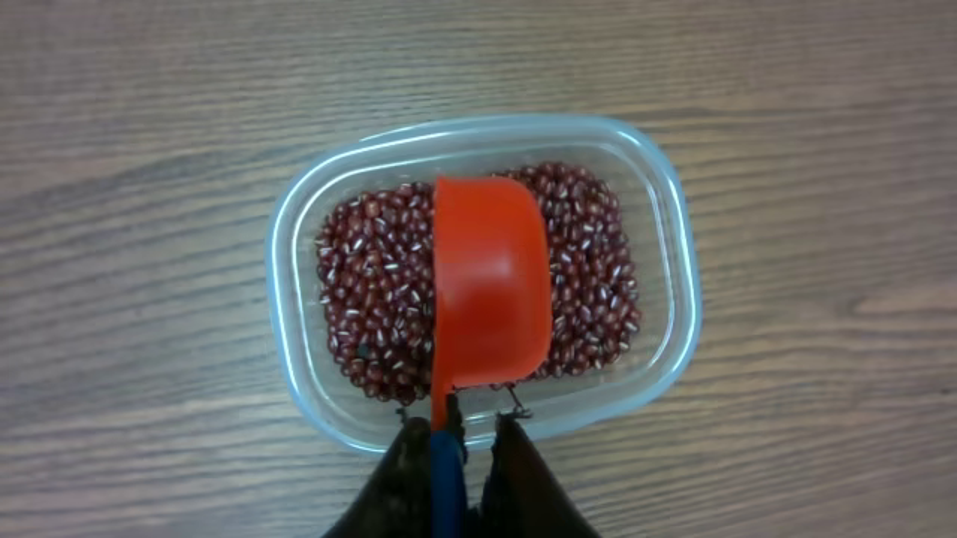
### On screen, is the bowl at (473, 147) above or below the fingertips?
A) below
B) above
B) above

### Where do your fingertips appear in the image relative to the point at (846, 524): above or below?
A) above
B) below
A) above

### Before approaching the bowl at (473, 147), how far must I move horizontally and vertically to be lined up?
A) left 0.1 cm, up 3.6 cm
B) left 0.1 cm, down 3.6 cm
A) left 0.1 cm, up 3.6 cm

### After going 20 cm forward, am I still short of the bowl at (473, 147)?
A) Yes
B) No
B) No

